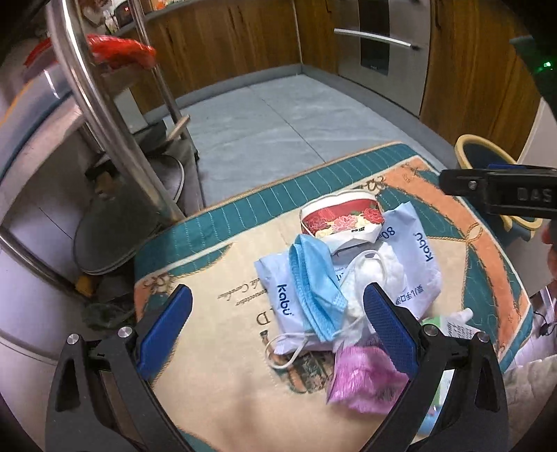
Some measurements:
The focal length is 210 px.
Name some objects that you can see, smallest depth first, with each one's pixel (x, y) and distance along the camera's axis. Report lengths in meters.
pink plastic package: [365, 379]; 0.100 m
white face mask: [380, 265]; 0.150 m
blue face mask: [323, 304]; 0.151 m
red floral box: [339, 218]; 0.220 m
black pot lid: [112, 230]; 0.327 m

